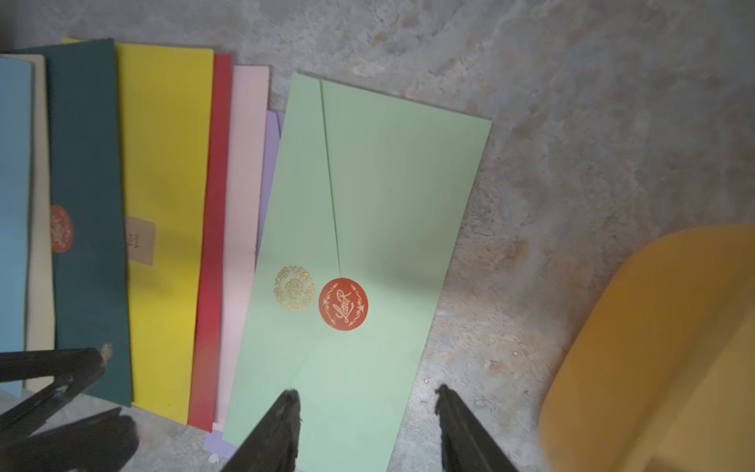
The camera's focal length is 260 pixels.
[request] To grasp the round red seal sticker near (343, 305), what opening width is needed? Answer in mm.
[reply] 31
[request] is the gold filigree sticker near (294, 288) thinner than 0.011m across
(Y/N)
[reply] N
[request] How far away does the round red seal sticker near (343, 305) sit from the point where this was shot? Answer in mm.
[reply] 165
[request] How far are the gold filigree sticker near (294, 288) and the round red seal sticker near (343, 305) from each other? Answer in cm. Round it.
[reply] 3
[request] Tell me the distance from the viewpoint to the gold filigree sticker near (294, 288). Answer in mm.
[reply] 169
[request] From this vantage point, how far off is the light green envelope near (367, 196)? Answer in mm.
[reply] 155
